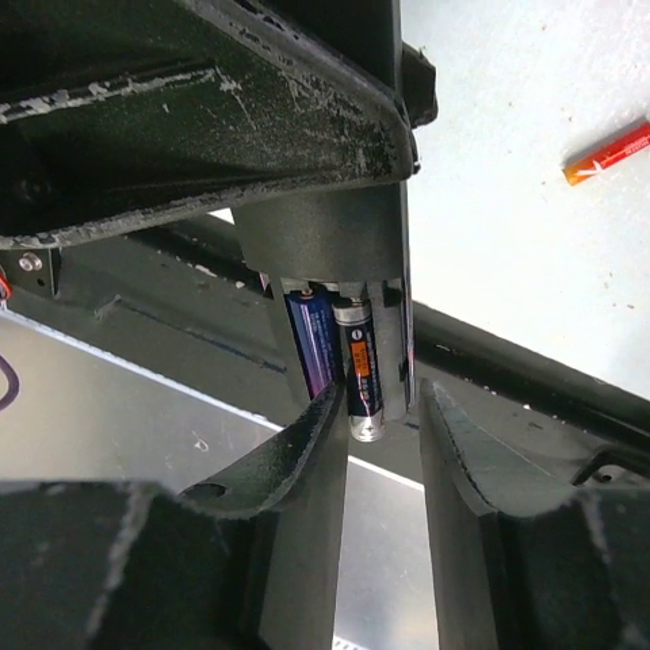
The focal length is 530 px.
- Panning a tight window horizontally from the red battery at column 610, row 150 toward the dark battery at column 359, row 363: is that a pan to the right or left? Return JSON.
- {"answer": "left"}
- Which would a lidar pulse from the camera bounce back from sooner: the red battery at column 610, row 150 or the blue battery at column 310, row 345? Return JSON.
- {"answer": "the blue battery"}
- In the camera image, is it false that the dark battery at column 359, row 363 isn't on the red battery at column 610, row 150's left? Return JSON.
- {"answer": "yes"}
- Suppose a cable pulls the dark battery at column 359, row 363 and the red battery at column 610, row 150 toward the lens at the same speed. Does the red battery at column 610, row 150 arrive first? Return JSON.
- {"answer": "no"}
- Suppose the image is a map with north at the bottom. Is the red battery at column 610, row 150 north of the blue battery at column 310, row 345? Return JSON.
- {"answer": "no"}
